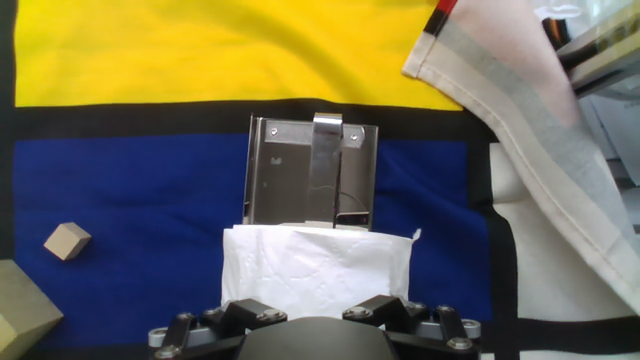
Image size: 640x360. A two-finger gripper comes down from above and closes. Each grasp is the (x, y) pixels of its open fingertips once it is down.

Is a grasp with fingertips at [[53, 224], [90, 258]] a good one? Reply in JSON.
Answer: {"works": true}

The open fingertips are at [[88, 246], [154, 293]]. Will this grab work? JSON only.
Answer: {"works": false, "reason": "finger_hits_object"}

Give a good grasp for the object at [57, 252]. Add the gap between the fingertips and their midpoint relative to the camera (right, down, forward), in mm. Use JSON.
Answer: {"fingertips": [[51, 223], [93, 257]], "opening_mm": 42, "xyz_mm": [-189, 49, 343]}

